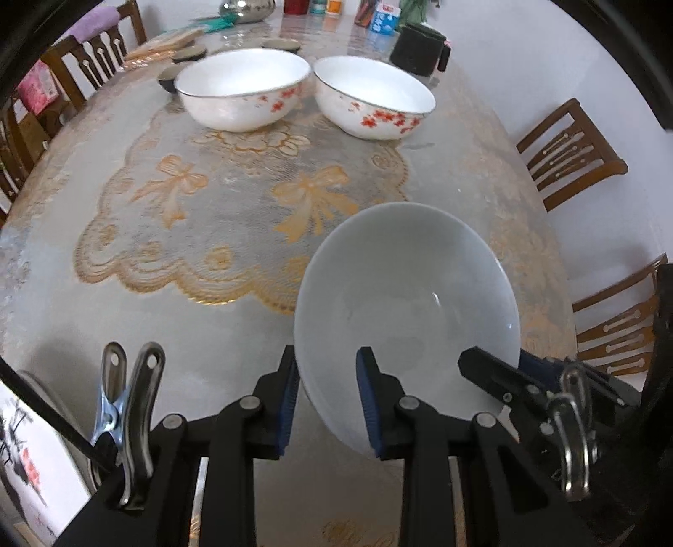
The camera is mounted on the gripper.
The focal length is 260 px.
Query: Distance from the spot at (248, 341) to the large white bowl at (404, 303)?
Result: Around 10.3 cm
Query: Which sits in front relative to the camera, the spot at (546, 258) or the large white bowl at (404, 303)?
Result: The large white bowl at (404, 303)
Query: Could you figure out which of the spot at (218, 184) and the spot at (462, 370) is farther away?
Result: The spot at (218, 184)
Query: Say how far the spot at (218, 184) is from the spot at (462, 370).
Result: Around 22.2 cm
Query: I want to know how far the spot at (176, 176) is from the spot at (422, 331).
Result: Around 23.5 cm
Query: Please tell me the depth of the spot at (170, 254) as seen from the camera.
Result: Around 16.3 cm
